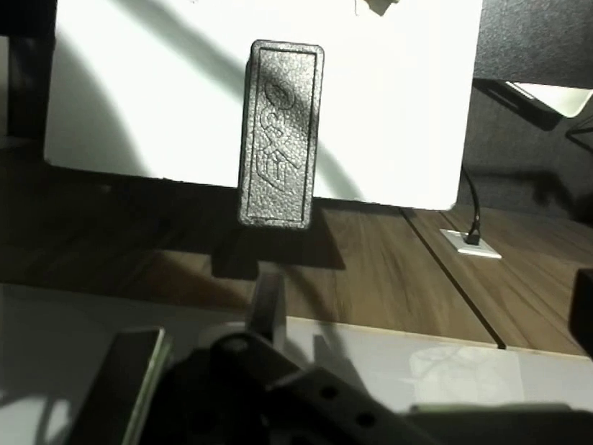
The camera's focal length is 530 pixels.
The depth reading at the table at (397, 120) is 380 millimeters.
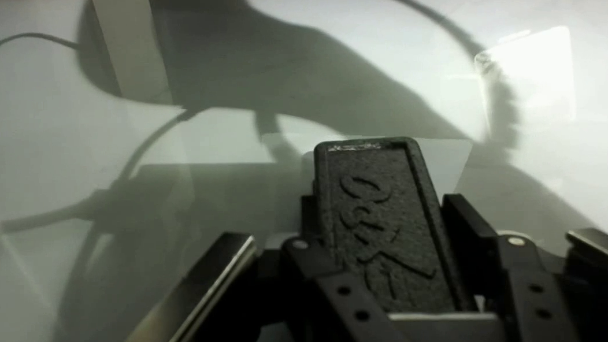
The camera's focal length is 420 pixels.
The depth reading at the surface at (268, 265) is 122 millimeters.
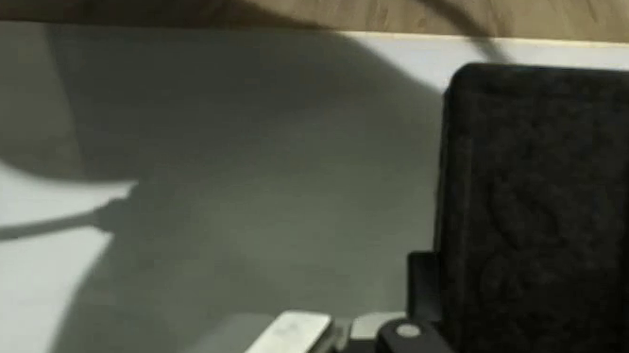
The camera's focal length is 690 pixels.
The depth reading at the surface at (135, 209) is 393 millimeters.
